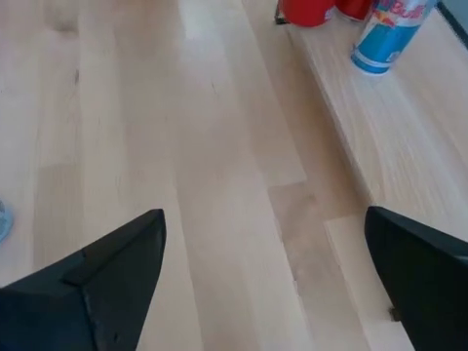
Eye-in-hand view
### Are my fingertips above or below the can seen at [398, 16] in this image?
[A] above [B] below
[B] below

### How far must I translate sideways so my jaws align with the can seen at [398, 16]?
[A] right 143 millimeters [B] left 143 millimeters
[A] right 143 millimeters

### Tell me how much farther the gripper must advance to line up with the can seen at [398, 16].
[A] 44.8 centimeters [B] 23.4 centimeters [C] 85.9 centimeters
[B] 23.4 centimeters

